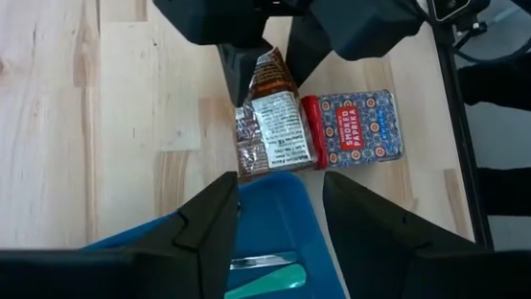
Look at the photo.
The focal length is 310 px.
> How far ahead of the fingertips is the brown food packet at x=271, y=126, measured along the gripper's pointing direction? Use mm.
That'd be 154 millimetres.
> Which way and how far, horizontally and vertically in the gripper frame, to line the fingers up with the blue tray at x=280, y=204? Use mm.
To center the blue tray at x=280, y=204 on the tool axis, the gripper moves 13 millimetres right and 107 millimetres down.
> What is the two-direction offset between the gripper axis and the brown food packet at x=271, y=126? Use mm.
The gripper should go 4 millimetres right and 33 millimetres down.
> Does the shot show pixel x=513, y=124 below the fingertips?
No.
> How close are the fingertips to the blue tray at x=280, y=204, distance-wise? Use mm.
Around 183 millimetres to the blue tray at x=280, y=204.
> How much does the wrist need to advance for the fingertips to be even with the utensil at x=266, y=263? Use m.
About 0.120 metres, forward only.
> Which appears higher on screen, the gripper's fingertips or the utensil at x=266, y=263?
The gripper's fingertips are higher in the image.
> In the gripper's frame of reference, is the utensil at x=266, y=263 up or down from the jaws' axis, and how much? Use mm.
For the arm to point straight at the utensil at x=266, y=263, its up/down shift in the tool frame is 149 millimetres down.
